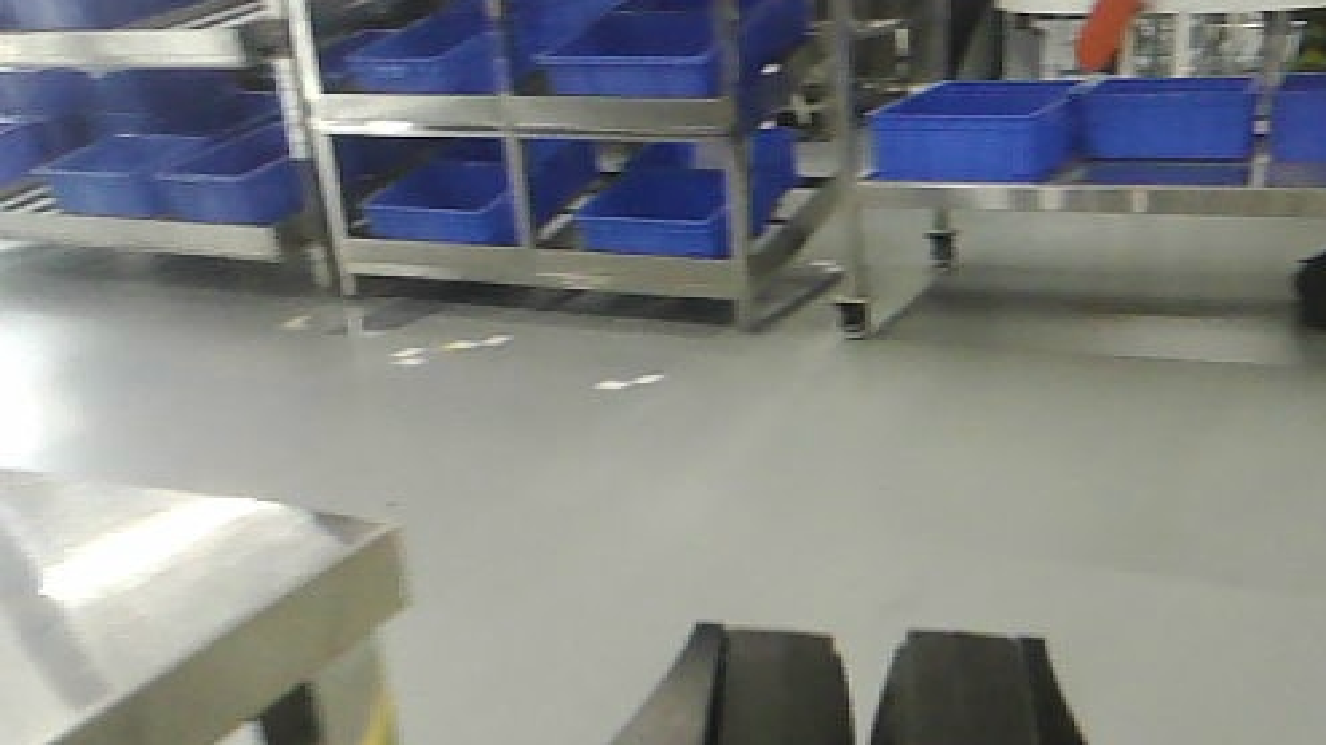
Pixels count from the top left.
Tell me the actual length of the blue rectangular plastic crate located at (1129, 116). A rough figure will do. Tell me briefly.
I'd guess 0.4m.
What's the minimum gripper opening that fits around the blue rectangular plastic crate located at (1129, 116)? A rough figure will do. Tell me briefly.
Approximately 0.2m.
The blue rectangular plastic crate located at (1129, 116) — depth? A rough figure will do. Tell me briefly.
I'd estimate 3.1m.
